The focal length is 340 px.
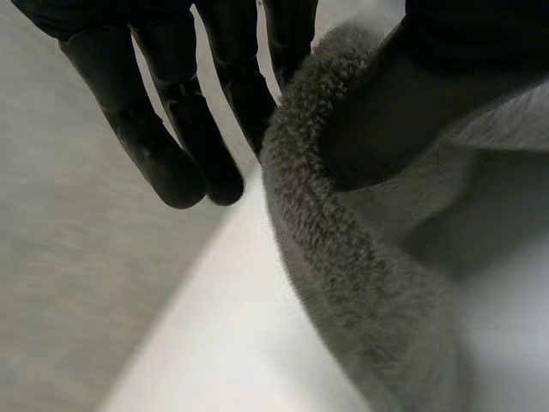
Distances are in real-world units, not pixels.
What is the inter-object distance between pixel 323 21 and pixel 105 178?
659 mm

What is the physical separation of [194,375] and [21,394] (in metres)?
0.327

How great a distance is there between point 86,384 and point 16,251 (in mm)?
253

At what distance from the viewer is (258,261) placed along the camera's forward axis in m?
0.478

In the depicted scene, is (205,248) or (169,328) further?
(205,248)

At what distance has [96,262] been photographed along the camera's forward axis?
23.11 inches

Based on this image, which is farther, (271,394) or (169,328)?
(169,328)

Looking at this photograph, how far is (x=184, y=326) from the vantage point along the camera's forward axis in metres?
0.530

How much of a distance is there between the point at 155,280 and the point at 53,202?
0.220m

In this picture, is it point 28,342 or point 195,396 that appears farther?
point 28,342

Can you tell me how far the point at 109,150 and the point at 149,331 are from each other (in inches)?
13.46

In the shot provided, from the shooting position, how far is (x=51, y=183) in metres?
0.558

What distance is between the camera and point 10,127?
1.745 ft

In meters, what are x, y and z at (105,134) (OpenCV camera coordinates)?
(-0.305, -0.134, 0.603)

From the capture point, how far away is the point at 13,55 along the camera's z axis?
1.760 ft

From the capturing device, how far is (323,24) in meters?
0.860

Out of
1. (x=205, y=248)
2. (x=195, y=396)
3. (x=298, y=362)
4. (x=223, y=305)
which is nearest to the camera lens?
(x=298, y=362)

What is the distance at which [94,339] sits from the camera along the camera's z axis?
58.1 centimetres

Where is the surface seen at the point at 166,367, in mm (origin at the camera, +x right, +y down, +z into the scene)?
(-159, 233, 489)

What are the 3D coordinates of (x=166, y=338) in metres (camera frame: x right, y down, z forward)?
(-0.178, 0.213, 0.551)

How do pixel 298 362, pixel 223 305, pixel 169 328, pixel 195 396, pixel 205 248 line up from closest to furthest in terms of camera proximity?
pixel 298 362 → pixel 195 396 → pixel 223 305 → pixel 169 328 → pixel 205 248

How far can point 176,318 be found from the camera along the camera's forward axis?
0.577 metres

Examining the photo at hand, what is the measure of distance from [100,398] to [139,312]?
15.3 cm
